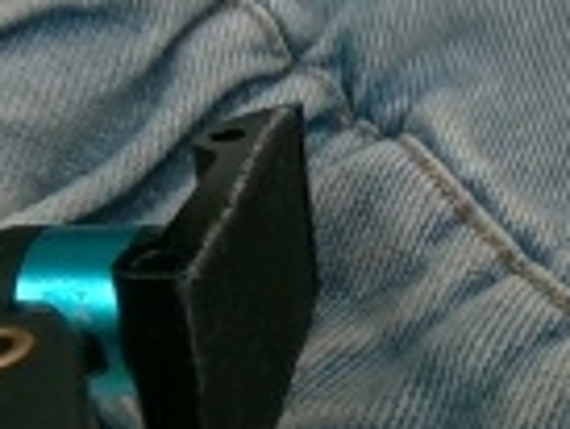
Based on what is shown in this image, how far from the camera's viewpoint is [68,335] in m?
0.076

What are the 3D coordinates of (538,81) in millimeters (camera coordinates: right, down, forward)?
(32, -17, 111)

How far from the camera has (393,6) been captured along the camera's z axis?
12.1 centimetres

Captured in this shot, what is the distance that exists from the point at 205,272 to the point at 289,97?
1.98 inches

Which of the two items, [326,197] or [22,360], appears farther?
[326,197]

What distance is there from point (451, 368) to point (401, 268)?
13 millimetres

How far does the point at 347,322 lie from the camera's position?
0.341 feet

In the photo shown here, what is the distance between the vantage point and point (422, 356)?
98mm

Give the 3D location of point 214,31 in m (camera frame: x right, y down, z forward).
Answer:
(-0.009, -0.024, 0.123)

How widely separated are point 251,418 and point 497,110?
0.051 meters

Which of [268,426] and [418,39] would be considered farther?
[418,39]

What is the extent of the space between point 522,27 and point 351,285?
0.135 ft

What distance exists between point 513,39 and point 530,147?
17 mm

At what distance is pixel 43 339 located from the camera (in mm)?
75

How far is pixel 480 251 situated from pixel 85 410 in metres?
0.049

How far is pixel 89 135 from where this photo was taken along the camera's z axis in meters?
0.118

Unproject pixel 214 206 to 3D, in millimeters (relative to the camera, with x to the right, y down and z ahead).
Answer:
(-5, -1, 80)

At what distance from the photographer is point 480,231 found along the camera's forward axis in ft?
0.334

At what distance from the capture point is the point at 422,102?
0.369ft

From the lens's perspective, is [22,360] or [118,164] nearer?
[22,360]

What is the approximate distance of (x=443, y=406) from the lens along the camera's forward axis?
95 millimetres
